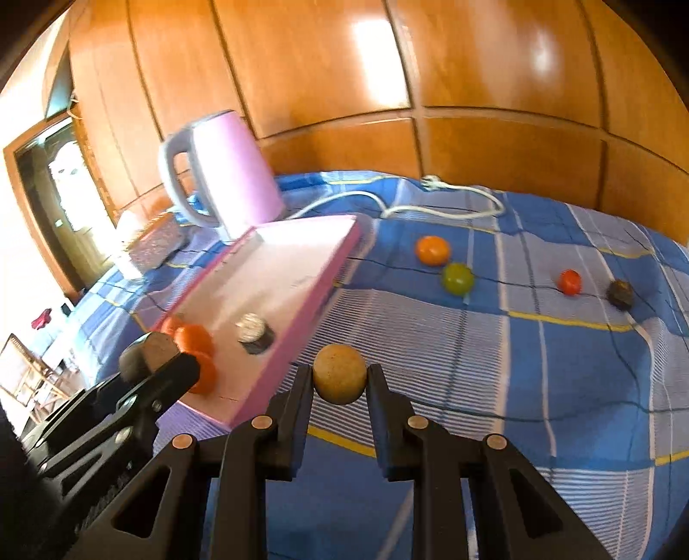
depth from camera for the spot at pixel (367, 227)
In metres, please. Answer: 0.363
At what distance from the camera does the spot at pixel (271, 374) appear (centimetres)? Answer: 19.3
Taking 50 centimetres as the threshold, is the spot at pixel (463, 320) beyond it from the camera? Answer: No.
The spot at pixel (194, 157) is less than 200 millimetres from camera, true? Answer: No.
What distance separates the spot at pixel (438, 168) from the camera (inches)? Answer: 17.4
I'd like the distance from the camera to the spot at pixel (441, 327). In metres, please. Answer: 0.221
